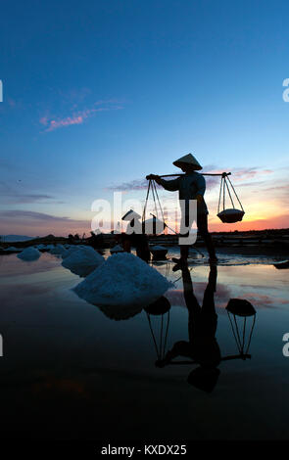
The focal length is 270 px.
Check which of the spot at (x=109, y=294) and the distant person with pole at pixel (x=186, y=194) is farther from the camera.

distant person with pole at pixel (x=186, y=194)

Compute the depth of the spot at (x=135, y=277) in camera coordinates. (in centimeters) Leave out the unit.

250.7

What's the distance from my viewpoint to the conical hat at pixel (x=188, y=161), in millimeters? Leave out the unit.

4069

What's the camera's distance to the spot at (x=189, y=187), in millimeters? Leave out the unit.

4090

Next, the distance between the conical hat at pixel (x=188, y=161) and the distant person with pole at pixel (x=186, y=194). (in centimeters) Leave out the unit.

47.6

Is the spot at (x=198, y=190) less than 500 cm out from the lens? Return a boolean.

True

